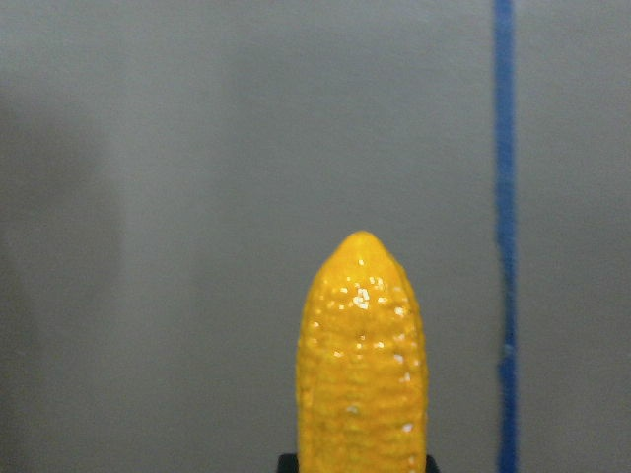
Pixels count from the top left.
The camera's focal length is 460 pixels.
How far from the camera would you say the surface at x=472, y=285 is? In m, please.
0.263
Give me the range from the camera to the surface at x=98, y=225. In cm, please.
30.1
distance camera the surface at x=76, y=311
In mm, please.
303
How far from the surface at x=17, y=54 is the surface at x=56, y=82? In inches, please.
1.5
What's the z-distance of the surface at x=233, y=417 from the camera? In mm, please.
283
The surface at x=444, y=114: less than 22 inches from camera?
Yes.
